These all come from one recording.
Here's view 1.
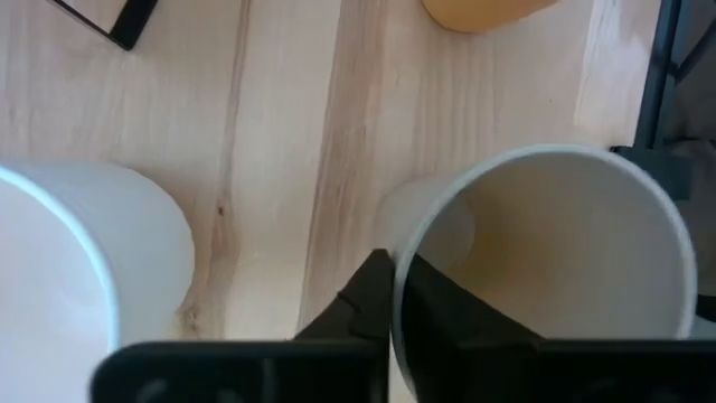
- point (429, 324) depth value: 0.07 meters
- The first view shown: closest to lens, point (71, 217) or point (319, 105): point (71, 217)
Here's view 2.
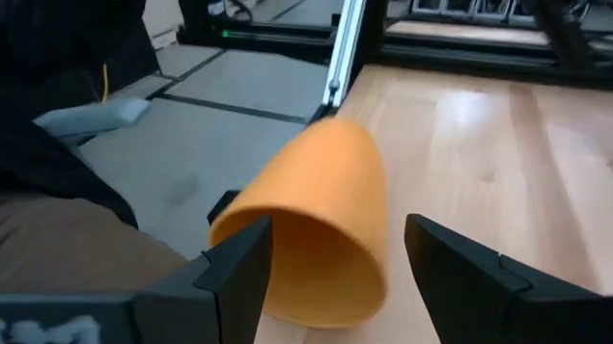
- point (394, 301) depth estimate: 0.16 meters
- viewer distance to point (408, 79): 0.35 meters
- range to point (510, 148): 0.25 meters
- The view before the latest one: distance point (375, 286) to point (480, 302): 0.02 meters
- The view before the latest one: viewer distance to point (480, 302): 0.07 meters
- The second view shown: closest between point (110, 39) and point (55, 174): point (110, 39)
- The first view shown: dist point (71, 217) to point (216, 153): 0.09 meters
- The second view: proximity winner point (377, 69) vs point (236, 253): point (236, 253)
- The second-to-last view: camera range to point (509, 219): 0.15 meters
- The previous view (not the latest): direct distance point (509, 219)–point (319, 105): 0.10 meters
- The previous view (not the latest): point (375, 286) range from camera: 0.08 meters
